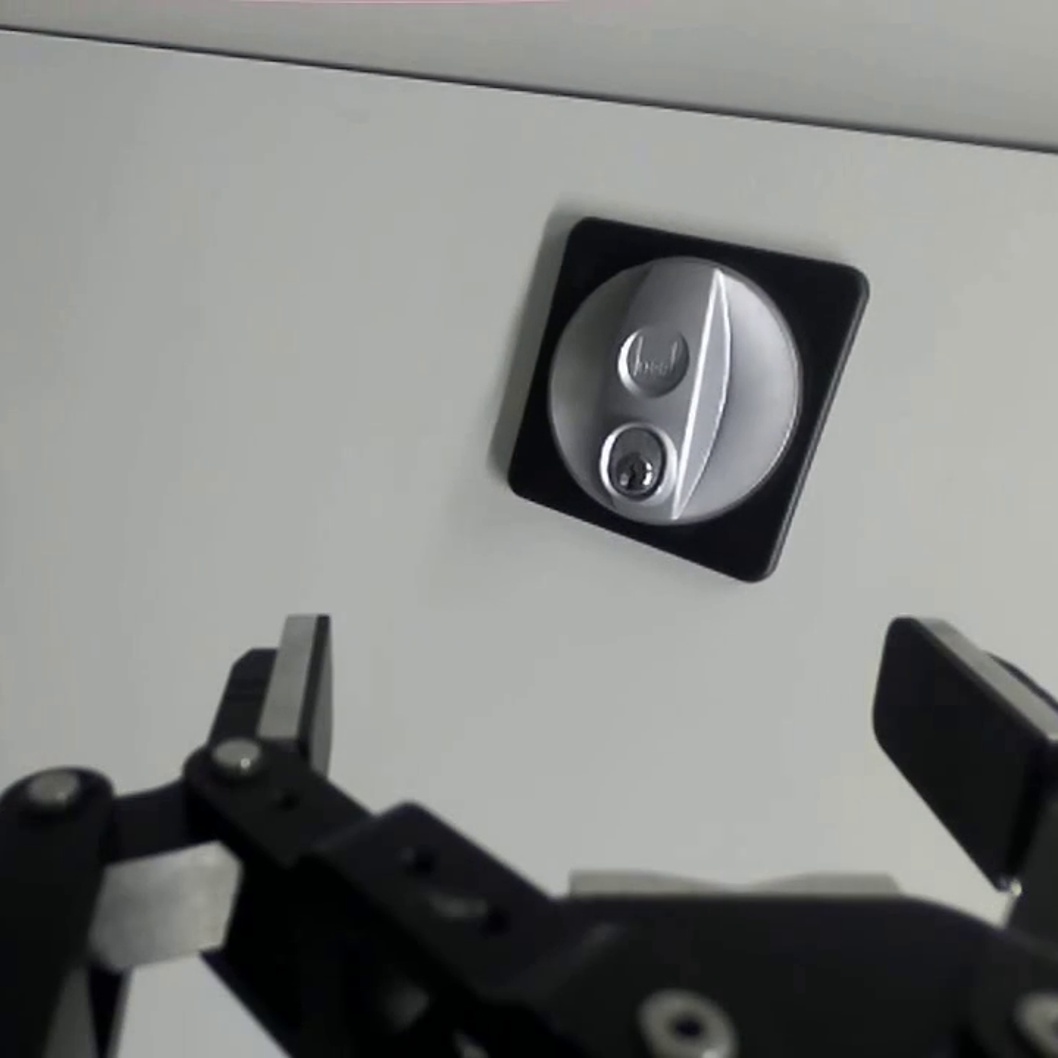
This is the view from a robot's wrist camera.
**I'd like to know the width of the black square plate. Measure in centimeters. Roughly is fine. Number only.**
9

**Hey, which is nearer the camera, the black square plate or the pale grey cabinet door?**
black square plate

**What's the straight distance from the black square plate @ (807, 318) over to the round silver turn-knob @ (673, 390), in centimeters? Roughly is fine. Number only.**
4

